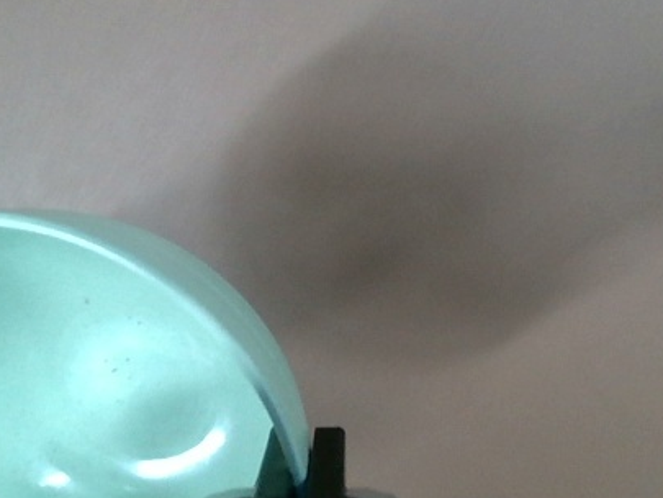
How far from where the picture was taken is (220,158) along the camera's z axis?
26.0cm

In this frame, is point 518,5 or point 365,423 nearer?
point 518,5

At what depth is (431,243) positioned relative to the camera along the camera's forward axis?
0.851 feet

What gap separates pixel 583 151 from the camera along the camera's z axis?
237 millimetres

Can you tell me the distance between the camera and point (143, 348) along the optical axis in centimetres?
17.9

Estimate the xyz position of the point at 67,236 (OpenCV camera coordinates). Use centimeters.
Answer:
(-5.0, -0.2, 12.3)

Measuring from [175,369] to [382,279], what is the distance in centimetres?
11.1

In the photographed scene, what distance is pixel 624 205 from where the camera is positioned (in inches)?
9.51

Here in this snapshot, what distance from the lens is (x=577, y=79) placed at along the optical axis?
228 mm

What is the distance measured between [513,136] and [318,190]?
3.14 inches

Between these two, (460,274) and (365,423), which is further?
(365,423)

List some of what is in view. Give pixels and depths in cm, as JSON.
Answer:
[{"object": "green bowl", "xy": [20, 387], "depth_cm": 17.8}]

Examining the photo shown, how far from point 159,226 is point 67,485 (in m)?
0.119

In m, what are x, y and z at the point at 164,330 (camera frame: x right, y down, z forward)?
(-0.046, 0.022, 0.177)

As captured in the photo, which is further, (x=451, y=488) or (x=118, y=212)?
(x=451, y=488)

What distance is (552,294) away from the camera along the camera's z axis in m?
0.259

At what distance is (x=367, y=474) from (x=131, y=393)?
0.156 m

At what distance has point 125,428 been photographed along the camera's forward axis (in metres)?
0.188
